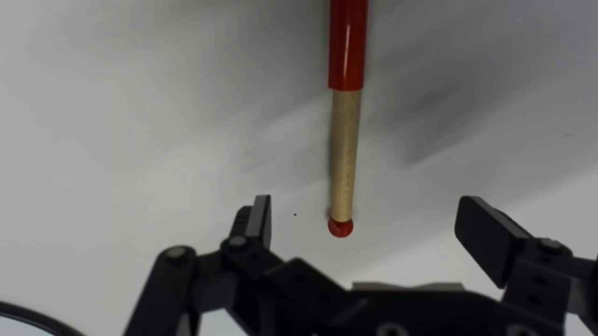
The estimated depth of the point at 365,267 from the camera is 22 cm.
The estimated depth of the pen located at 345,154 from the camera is 17 cm.
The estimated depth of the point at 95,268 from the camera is 21 cm.
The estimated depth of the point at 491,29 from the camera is 16 cm.
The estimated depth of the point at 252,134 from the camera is 18 cm.
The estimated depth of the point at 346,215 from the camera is 19 cm.
